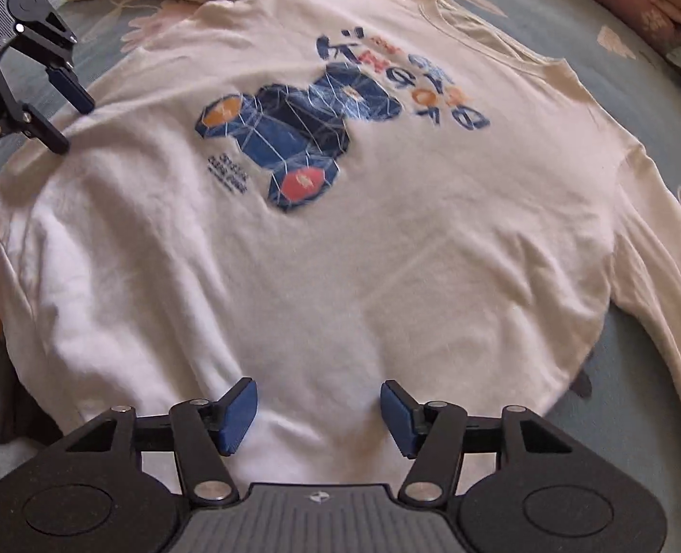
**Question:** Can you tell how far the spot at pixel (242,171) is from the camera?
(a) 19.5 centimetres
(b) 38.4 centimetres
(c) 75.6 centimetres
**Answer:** a

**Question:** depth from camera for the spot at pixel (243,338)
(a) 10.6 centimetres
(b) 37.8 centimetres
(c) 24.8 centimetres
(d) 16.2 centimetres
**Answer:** d

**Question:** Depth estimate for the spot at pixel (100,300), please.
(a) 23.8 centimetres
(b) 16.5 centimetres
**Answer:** b

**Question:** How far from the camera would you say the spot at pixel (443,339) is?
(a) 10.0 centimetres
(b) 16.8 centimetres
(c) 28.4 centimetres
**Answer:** b

